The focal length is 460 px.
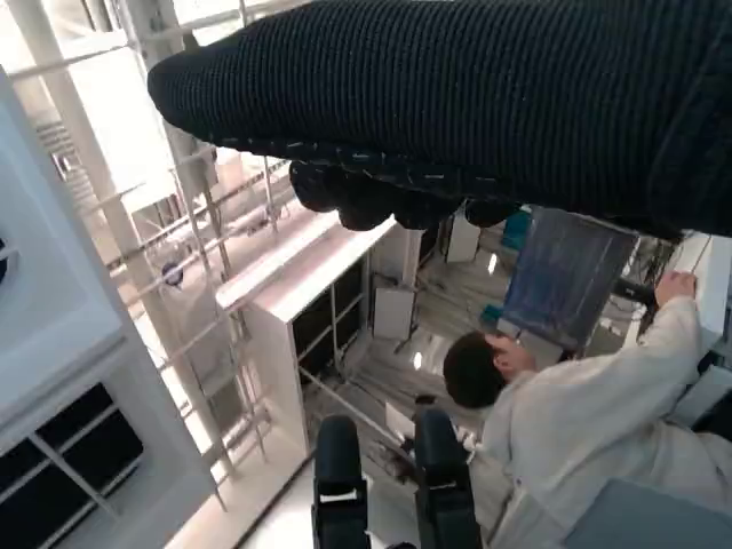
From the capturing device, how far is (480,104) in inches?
2.49

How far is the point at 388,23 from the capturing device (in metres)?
0.067

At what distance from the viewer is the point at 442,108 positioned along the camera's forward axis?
0.217 feet

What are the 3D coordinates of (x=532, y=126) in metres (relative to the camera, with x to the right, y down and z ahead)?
(0.023, -0.020, 0.062)

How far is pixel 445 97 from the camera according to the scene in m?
0.065

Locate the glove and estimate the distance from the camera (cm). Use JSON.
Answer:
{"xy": [458, 103], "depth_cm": 6.5}

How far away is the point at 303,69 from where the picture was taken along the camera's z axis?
0.073m

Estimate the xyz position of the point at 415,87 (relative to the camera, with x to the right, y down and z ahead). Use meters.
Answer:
(0.007, -0.027, 0.066)

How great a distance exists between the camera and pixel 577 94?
0.190 feet

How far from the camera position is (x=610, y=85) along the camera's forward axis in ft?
0.182

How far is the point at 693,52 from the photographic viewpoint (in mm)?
50

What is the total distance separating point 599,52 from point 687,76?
0.033 feet
